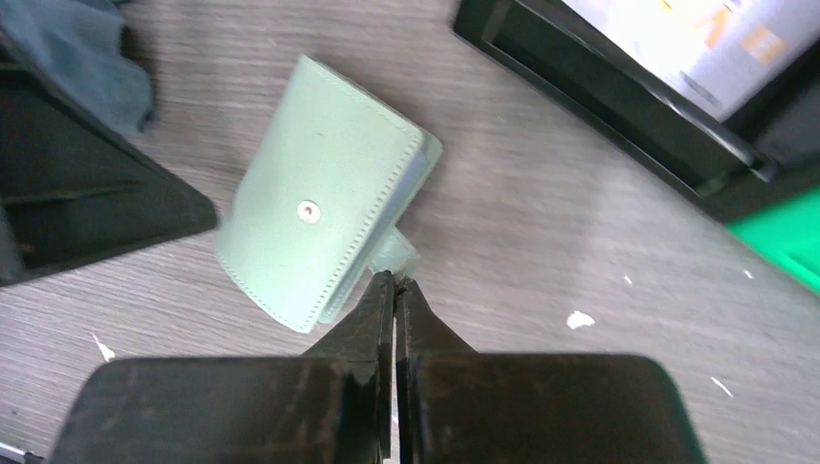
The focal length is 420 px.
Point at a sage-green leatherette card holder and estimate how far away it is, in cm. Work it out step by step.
Location: (342, 163)
Edges: (281, 322), (384, 103)
Span in pixels = √((384 - 281)² + (322 - 103)²) = 242 px
Physical span ≈ 10.0 cm
Depth = focal length · physical span / span in pixels = 420 · 10.0 / 242 = 17.4 cm
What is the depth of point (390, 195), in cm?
15.5
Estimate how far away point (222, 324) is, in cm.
23.7
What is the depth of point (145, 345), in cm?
25.4
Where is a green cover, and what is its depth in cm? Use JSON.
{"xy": [778, 231], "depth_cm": 13.0}
